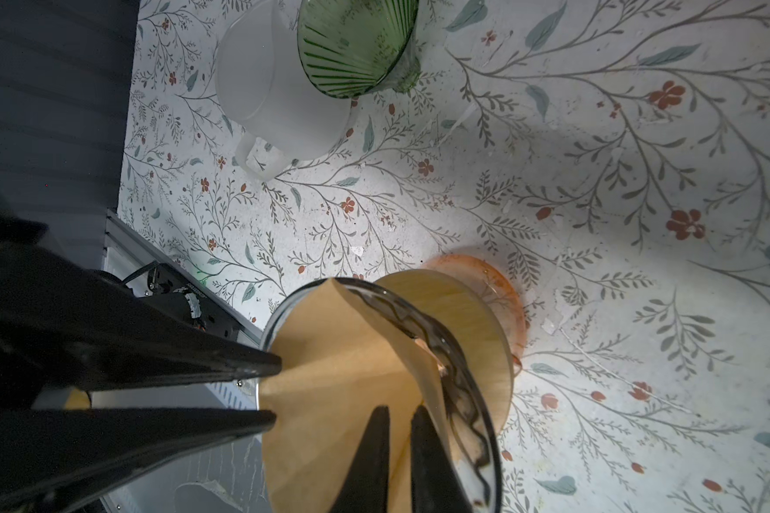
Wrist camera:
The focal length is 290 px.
1. Would the hand remain short of the frosted cup following a 4.7 in forward move along its axis?
yes
2. Should the TCP slide left or right to align with the frosted cup?
Hmm, left.
3. Gripper-frame vertical error to the frosted cup in inches? A rough figure will do.
A correction of 3 in up.
